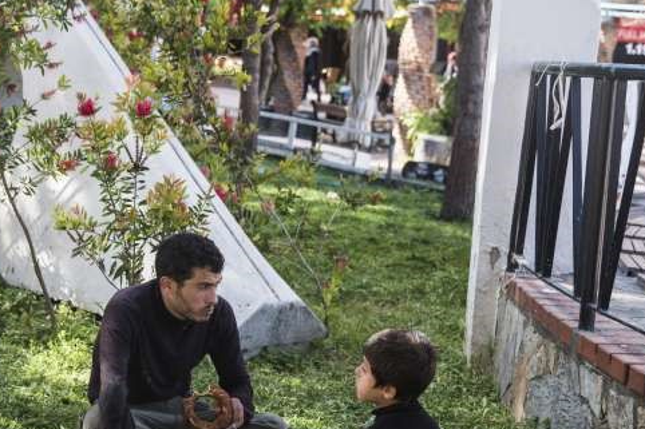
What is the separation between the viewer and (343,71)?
3563 cm

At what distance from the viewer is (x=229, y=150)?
7700 millimetres

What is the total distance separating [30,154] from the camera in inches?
260

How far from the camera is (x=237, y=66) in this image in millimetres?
8413

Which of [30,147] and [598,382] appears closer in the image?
[598,382]

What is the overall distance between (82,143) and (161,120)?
24.0 inches

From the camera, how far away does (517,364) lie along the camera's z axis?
226 inches

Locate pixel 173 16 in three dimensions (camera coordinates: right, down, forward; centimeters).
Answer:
(-92, -123, 788)

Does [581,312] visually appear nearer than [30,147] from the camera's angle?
Yes

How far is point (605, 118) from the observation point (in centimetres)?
494

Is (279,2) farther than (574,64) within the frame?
Yes

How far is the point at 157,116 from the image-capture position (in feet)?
21.2

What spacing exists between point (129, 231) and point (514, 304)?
187 centimetres

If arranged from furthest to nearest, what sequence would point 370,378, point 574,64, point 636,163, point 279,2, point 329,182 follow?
point 329,182, point 279,2, point 574,64, point 636,163, point 370,378

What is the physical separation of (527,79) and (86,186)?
2490 millimetres

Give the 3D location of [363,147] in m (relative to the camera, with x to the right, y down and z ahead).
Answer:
(0.59, -0.97, 18.76)

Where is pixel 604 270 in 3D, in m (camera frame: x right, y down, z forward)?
(1.04, 0.21, 4.87)

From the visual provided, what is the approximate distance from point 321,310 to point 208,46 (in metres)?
1.75

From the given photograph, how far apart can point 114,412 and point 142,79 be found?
2810 millimetres

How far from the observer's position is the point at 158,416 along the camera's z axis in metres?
4.52

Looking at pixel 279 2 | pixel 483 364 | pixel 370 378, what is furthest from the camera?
pixel 279 2

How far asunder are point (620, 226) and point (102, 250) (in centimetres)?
262

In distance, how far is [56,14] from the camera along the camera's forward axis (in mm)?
7007
